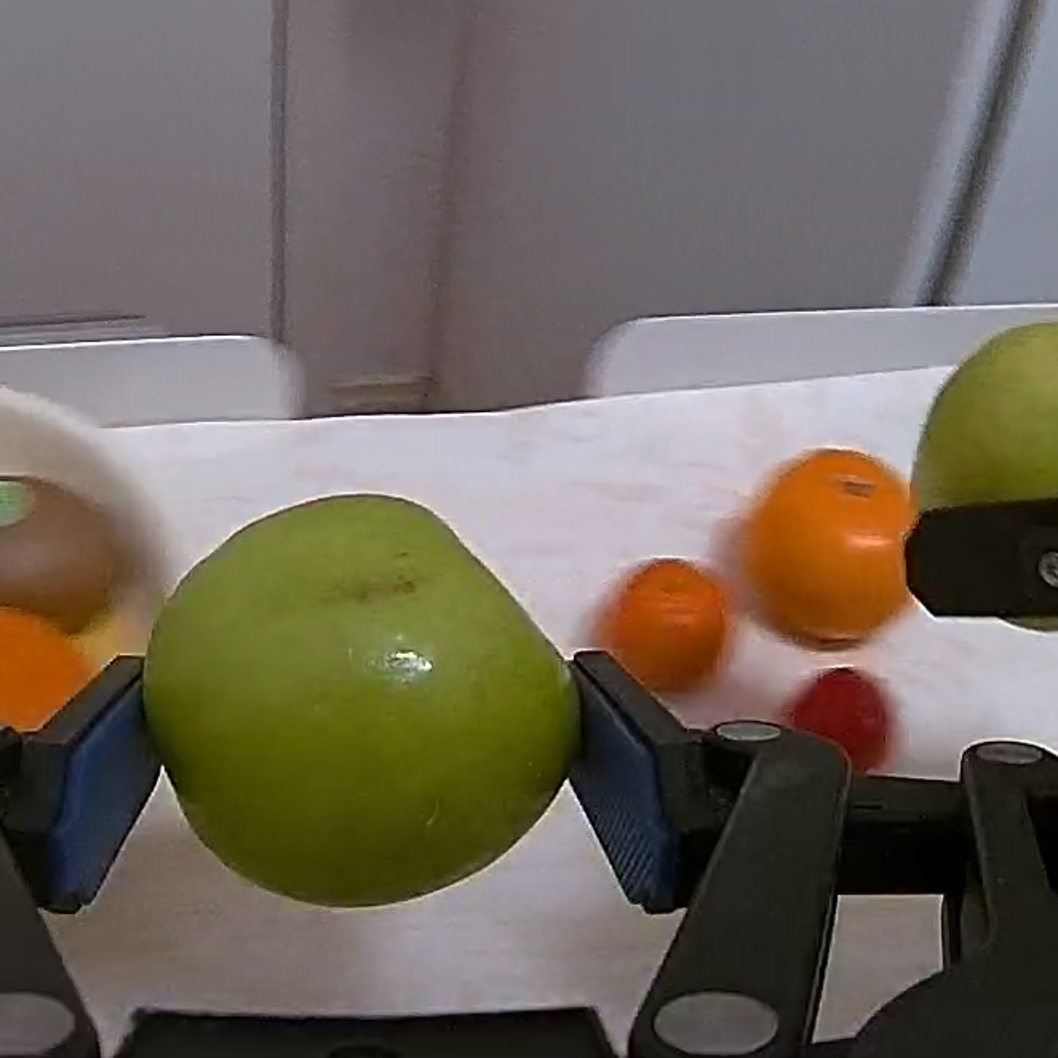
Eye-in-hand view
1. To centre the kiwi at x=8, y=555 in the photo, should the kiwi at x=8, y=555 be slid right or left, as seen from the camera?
right
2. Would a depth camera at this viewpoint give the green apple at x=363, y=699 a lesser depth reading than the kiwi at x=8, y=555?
yes
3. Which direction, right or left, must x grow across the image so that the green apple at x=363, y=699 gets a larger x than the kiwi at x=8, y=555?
right
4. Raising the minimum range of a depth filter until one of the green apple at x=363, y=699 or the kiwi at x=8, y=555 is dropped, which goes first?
the green apple
